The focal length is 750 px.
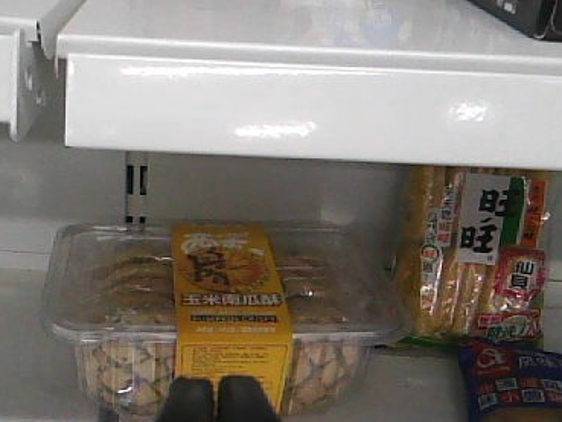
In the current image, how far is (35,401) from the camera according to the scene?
517 millimetres

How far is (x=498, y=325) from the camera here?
0.609 m

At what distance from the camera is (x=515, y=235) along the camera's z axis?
600 millimetres

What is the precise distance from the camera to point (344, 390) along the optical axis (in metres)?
0.522

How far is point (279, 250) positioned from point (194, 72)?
33.9 centimetres

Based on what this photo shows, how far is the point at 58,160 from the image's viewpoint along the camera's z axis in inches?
24.91

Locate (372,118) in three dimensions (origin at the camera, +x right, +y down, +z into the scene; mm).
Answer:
(28, -28, 236)

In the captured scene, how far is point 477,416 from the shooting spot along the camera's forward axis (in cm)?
52.0

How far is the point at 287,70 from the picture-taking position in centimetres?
23.2

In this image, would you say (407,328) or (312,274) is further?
(312,274)

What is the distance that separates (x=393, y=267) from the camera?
63.6 cm

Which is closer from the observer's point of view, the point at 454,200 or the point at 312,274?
the point at 312,274

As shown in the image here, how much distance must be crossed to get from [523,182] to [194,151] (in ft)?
1.386

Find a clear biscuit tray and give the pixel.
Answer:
(215, 311)

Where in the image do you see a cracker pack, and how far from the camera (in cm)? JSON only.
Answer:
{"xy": [474, 262], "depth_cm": 60.2}

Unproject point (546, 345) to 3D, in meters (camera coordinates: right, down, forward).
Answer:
(0.220, 0.113, 0.649)

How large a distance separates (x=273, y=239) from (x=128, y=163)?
15.3 centimetres

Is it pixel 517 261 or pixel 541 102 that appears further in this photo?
pixel 517 261

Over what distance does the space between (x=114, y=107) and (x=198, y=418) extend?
14.7cm
